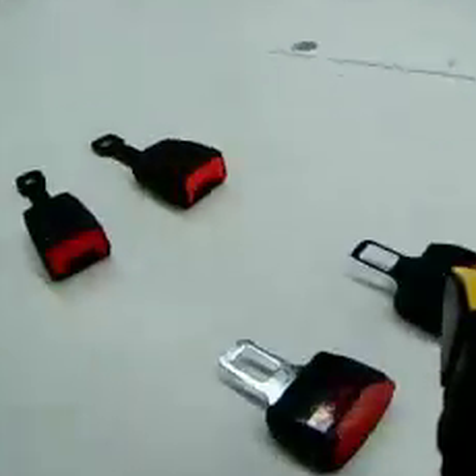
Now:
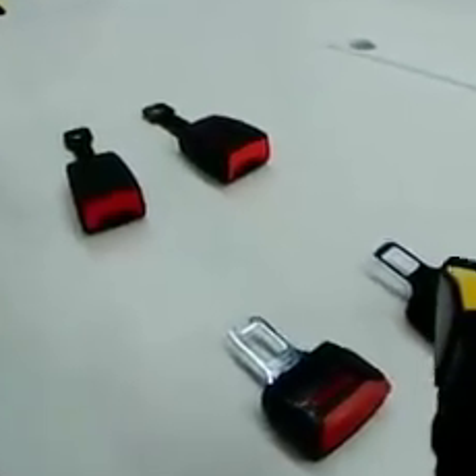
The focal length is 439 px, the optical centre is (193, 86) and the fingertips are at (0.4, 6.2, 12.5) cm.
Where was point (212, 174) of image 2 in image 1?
[171, 201]
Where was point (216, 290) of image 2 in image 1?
[196, 319]
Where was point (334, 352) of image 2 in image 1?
[330, 361]
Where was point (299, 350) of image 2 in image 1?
[293, 365]
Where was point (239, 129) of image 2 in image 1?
[191, 150]
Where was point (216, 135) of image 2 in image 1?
[169, 160]
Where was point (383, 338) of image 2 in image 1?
[375, 335]
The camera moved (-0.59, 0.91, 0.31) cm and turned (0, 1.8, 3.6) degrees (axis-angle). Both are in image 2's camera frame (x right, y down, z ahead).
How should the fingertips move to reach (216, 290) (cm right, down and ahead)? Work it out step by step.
Same point in image 1: (196, 319)
Lens distortion: too large to triangulate
Depth ≈ 24.4 cm
Right of the camera ≈ 1.4 cm
Down from the camera ≈ 12.3 cm
From the fingertips = (right, down, depth) − fingertips = (1.4, 12.3, 24.4) − (0.4, 6.2, 12.5) = (1.0, 6.1, 11.9) cm
Between the fingers? no
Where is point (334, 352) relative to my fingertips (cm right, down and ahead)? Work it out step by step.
Same point in image 1: (330, 361)
Lens distortion: too large to triangulate
Depth ≈ 16.9 cm
Right of the camera ≈ 6.5 cm
Down from the camera ≈ 12.4 cm
From the fingertips = (right, down, depth) − fingertips = (6.5, 12.4, 16.9) − (0.4, 6.2, 12.5) = (6.1, 6.2, 4.4) cm
Between the fingers? no
